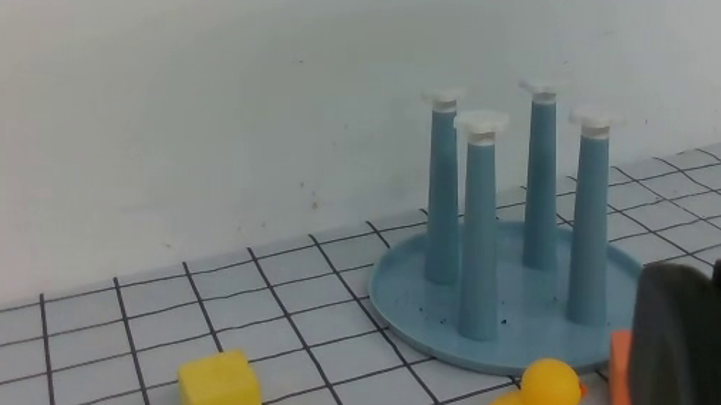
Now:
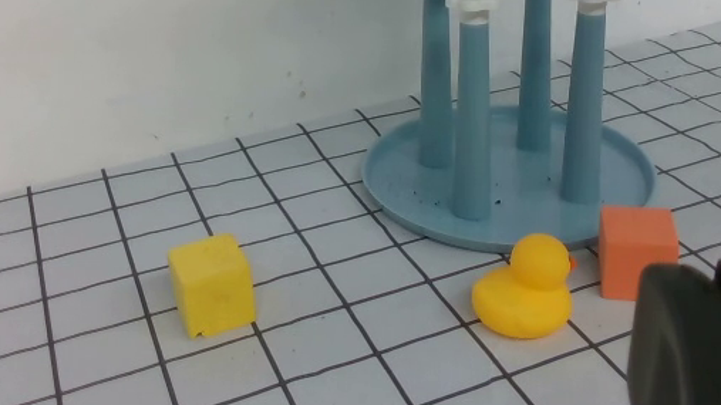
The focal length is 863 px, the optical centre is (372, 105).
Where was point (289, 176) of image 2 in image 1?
[299, 289]
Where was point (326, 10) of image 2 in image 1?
[340, 124]
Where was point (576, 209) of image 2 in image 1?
[583, 331]
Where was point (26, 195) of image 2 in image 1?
[38, 303]
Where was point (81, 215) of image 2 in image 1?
[92, 325]
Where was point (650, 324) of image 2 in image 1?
on the gripper
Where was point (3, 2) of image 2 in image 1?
[30, 113]
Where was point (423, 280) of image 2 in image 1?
[432, 403]
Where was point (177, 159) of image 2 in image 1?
[188, 269]
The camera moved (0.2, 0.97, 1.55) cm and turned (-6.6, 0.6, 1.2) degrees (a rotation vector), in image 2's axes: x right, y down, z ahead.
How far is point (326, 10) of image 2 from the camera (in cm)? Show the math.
Same point in image 1: (340, 124)
Lens distortion: small
Without the rotation = (340, 124) rotated by (6.6, -0.6, -1.2) degrees = (330, 25)
Parallax in y = 25 - 10 = 15 px
Pixels from centre = 25 - 105 = -80 px
Depth = (focal length * move down - pixels from centre * move ahead) / parallax = (863 * 0.97 - (-80) * 1.55) / 15 = (837.11 - (-124)) / 15 = 961.11 / 15 = 64.1 cm
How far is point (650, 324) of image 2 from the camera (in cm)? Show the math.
Same point in image 1: it moves with the camera, so can't triangulate
Depth by eye ≈ 10.8 cm
